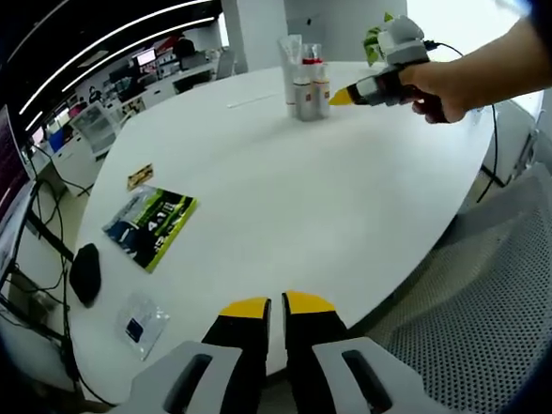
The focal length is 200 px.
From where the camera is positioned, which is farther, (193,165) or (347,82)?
(347,82)

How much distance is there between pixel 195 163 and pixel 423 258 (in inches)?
14.29

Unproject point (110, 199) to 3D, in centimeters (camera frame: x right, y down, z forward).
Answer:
(-33.5, -1.3, 29.9)

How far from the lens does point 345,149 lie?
302 mm

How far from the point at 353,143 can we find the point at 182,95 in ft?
2.957

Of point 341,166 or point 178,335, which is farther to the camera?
point 341,166

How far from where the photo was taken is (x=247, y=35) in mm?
1929

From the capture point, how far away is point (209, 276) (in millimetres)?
184

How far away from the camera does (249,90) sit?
621mm

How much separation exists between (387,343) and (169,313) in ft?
0.667

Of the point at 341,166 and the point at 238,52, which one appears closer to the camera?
the point at 341,166

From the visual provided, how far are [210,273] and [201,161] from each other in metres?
0.212

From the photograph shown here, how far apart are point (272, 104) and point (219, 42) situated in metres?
5.476

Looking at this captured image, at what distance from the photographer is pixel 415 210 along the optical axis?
20.5cm

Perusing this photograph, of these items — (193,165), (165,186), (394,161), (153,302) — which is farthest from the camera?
(193,165)

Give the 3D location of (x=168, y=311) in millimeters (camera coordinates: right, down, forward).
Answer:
(-108, 105, 159)

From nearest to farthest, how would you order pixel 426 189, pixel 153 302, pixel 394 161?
pixel 153 302 → pixel 426 189 → pixel 394 161

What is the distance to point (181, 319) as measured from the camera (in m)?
0.154

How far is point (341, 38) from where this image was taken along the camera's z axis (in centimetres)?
194.4

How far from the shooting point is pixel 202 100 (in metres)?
0.627

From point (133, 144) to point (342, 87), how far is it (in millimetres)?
697

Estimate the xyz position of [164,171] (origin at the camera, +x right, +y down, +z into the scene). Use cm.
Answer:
(-20.8, -6.6, 32.7)

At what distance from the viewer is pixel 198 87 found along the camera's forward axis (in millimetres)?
862
